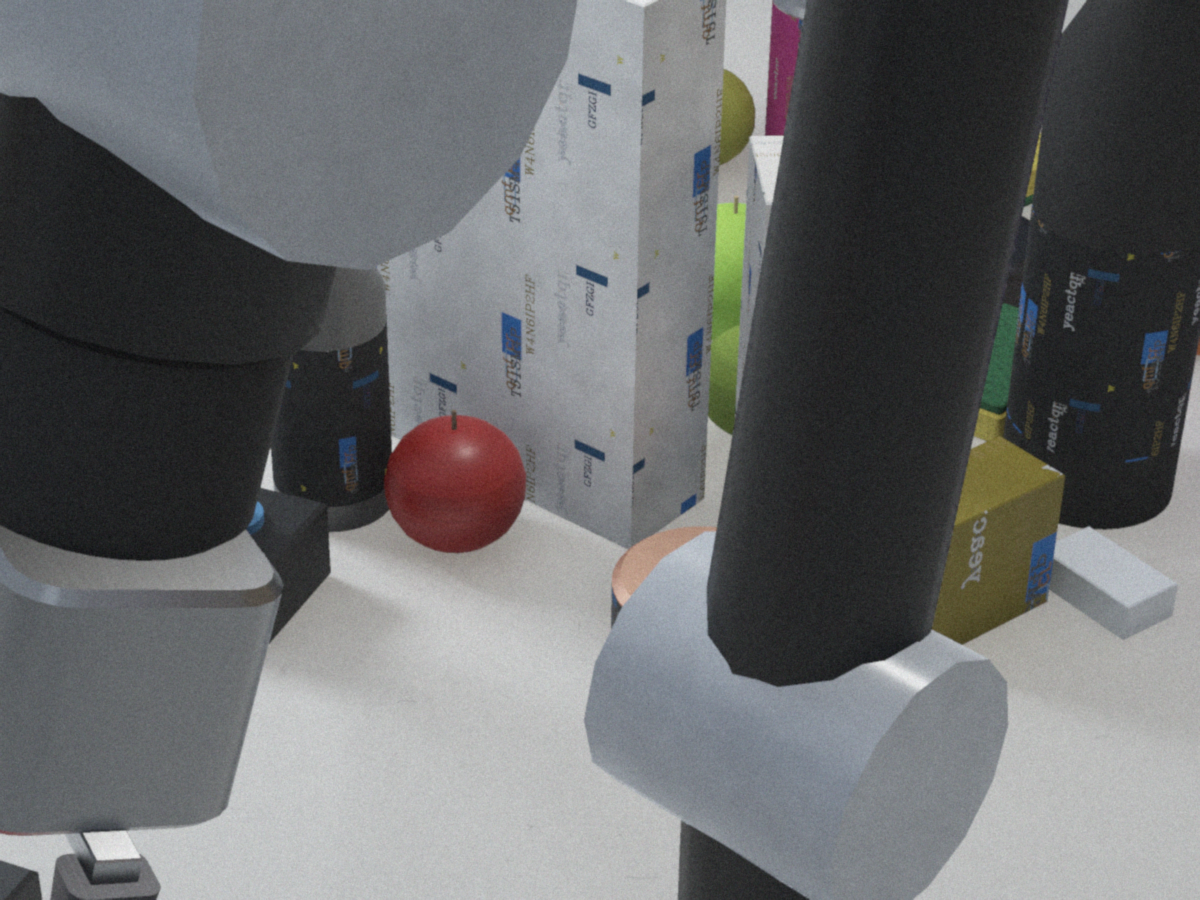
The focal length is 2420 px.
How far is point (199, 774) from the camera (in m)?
0.486
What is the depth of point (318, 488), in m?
1.177
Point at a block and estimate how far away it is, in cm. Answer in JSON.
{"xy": [1110, 584], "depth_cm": 112.9}
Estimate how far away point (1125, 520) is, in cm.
120.1
